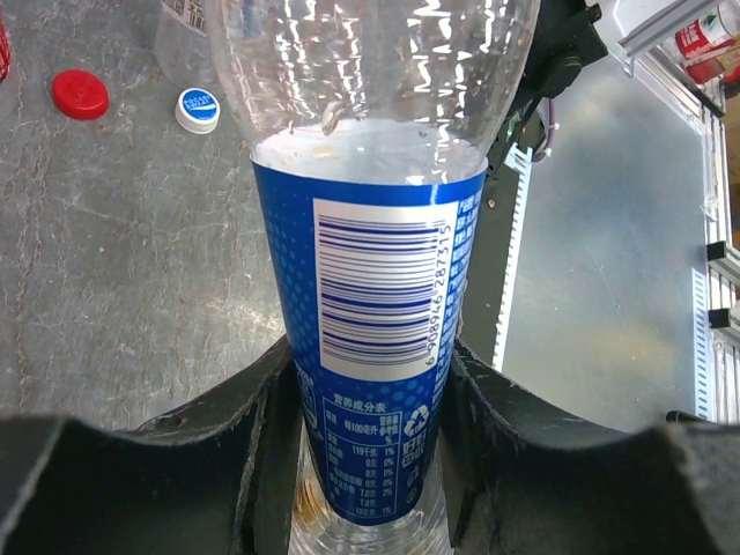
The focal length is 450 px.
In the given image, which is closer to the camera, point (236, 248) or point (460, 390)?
point (460, 390)

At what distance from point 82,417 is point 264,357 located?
22.0 centimetres

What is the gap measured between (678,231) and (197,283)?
67.9cm

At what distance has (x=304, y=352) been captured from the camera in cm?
9.4

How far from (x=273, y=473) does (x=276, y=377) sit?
0.066ft

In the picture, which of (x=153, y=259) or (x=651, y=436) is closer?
(x=651, y=436)

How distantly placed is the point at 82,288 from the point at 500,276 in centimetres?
36.0

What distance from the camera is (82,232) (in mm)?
289

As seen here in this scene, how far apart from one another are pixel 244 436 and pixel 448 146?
0.193ft

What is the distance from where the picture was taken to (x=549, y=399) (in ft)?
1.502

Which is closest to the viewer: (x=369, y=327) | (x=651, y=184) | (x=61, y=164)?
(x=369, y=327)

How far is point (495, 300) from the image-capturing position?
453 millimetres

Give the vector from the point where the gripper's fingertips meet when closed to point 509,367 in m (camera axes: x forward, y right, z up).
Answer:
(0.292, 0.131, -0.066)

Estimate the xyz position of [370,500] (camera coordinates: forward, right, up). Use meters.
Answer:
(0.108, -0.002, -0.053)

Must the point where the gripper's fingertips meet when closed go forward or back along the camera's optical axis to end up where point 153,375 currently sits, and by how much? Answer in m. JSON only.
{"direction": "forward", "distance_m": 0.141}

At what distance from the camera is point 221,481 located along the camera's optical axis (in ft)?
0.211

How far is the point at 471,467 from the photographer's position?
0.091 meters

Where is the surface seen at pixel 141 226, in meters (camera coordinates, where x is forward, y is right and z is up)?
(0.307, -0.161, 0.036)

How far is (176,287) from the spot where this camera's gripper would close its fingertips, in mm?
210

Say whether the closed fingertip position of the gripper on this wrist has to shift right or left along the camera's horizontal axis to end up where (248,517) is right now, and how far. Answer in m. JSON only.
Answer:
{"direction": "left", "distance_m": 0.020}

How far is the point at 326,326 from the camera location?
0.085 meters

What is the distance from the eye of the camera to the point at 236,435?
0.236 ft

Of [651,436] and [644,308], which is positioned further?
[644,308]

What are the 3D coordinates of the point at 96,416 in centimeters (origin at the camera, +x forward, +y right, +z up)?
(27.0, -16.9, -8.3)

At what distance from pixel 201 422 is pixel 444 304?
4.8 centimetres

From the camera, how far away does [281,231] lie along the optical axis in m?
0.082

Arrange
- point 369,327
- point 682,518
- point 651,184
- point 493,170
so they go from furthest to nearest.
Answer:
1. point 651,184
2. point 493,170
3. point 369,327
4. point 682,518
